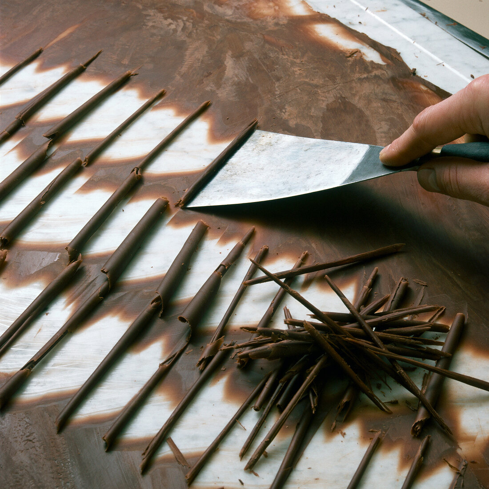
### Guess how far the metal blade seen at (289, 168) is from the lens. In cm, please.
38.0 cm.

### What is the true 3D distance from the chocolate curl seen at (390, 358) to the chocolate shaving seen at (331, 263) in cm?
Just about 6.4 cm.

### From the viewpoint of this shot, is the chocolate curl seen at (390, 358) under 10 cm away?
No.

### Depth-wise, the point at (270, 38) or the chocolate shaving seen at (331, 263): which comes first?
Going with the chocolate shaving seen at (331, 263).

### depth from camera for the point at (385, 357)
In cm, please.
It's 30.6 cm away.

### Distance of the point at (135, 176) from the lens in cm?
About 39.0 cm from the camera.

